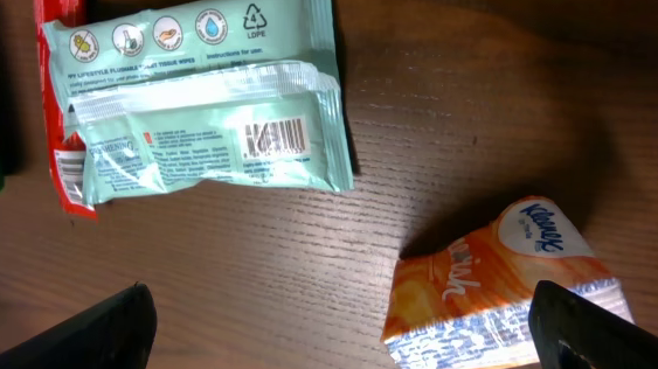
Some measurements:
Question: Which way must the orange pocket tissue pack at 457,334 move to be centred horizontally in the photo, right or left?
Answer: Left.

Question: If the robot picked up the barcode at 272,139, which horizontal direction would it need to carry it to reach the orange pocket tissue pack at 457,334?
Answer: Right.

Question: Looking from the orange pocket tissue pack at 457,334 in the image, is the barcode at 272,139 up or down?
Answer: Up.

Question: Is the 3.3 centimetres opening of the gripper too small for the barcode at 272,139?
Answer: Nope.

